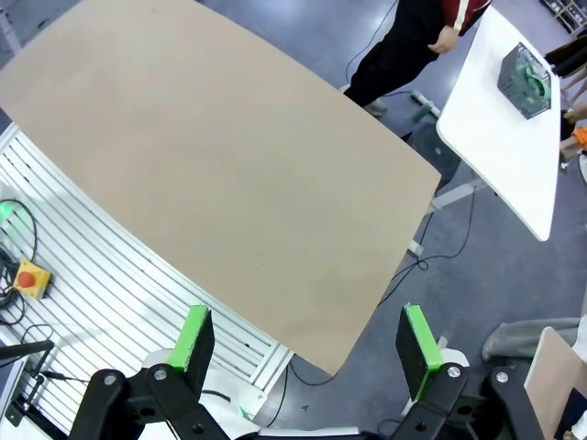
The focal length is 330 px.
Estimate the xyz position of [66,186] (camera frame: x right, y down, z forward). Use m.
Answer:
(-0.595, -0.107, 0.721)

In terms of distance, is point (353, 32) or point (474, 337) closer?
point (474, 337)

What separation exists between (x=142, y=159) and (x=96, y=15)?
537 millimetres

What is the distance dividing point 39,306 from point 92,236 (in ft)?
0.77

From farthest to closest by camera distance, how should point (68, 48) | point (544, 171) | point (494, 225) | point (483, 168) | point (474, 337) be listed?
point (494, 225)
point (474, 337)
point (544, 171)
point (483, 168)
point (68, 48)

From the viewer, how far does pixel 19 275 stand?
0.56m

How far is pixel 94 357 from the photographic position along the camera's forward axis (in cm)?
65.5

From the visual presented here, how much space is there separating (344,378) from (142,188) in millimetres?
1357

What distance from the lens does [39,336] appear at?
2.045 feet

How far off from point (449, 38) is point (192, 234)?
41.56 inches

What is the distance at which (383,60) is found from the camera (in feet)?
4.09

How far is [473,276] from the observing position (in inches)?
73.64

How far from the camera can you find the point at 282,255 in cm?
68.8

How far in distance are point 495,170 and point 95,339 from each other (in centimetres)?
124.5

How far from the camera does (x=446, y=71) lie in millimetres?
2218

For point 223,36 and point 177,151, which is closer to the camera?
point 177,151

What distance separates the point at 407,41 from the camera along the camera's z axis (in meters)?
1.09

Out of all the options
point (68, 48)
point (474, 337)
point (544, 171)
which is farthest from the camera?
point (474, 337)

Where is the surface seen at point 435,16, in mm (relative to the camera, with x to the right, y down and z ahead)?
(498, -748, 940)

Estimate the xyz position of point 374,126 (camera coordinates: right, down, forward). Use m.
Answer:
(0.209, -0.266, 0.830)

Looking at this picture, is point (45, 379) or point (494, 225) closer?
point (45, 379)

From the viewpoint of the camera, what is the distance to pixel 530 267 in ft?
6.66

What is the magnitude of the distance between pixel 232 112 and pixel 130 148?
0.811 feet
